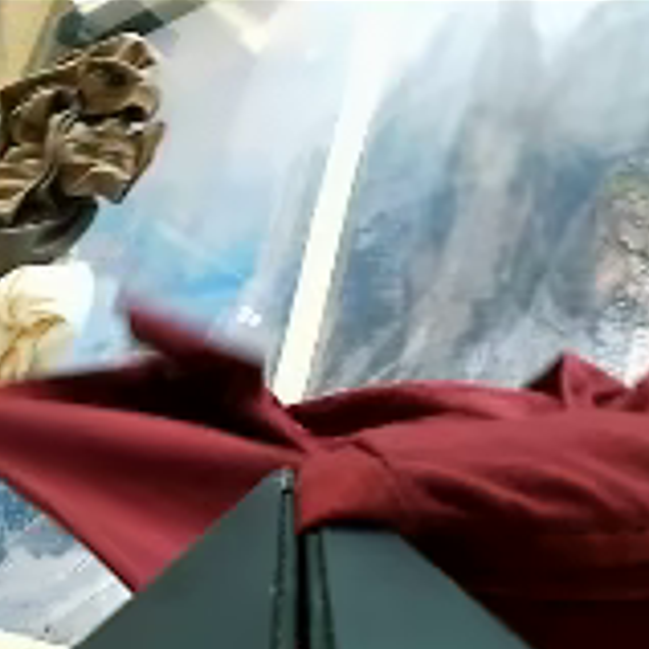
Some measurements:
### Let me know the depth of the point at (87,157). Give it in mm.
993

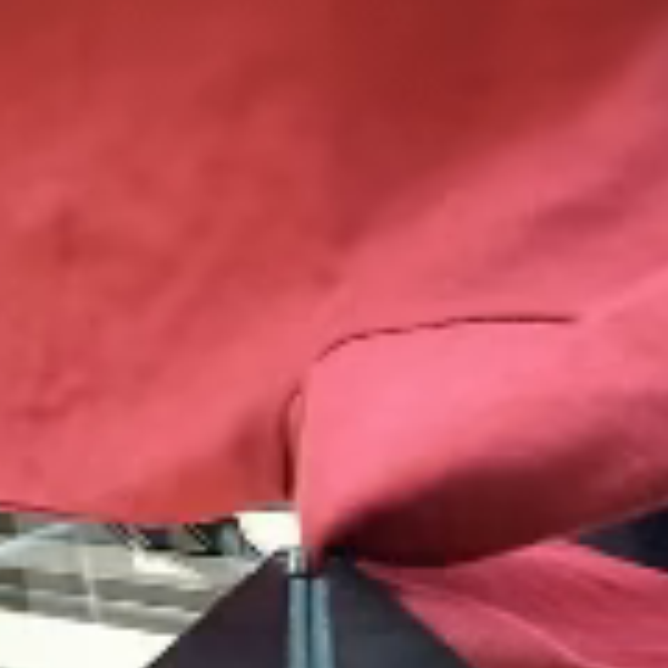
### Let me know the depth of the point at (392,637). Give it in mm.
131

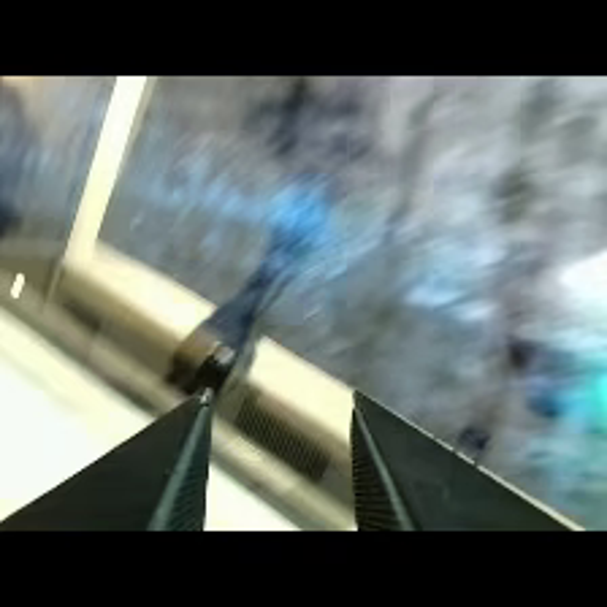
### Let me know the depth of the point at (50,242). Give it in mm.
477

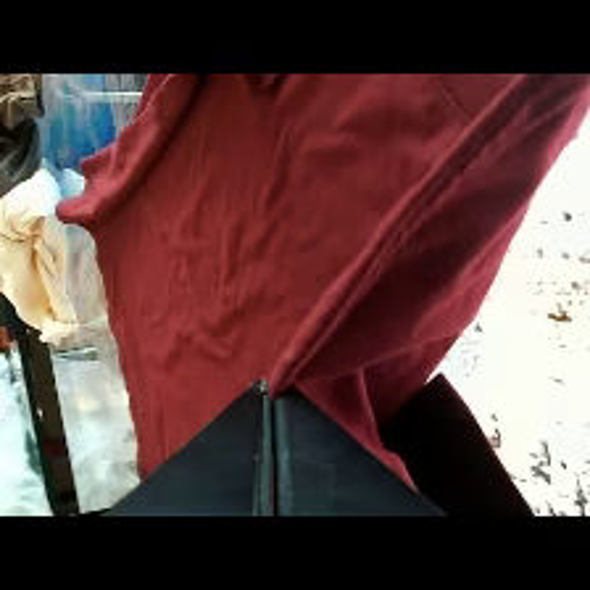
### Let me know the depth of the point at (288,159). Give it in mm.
350

